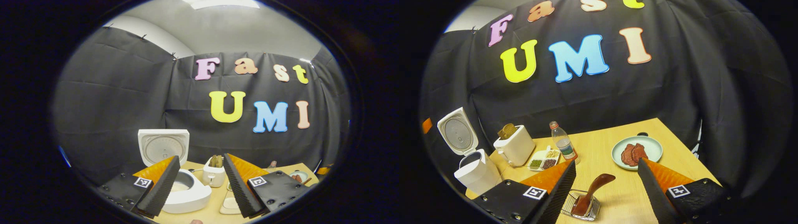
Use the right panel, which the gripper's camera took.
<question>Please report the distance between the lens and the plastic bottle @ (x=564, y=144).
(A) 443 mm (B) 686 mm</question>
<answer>(A) 443 mm</answer>
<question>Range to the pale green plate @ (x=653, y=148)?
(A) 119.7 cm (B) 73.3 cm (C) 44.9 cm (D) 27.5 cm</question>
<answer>(C) 44.9 cm</answer>
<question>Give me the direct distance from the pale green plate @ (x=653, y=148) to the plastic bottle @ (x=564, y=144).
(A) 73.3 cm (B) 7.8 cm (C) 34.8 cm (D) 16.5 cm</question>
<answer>(C) 34.8 cm</answer>
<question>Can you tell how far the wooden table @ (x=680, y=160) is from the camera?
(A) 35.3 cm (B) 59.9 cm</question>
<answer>(A) 35.3 cm</answer>
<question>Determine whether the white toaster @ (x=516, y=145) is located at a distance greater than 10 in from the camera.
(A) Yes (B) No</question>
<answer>(A) Yes</answer>
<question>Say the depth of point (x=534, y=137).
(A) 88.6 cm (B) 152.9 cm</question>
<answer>(A) 88.6 cm</answer>
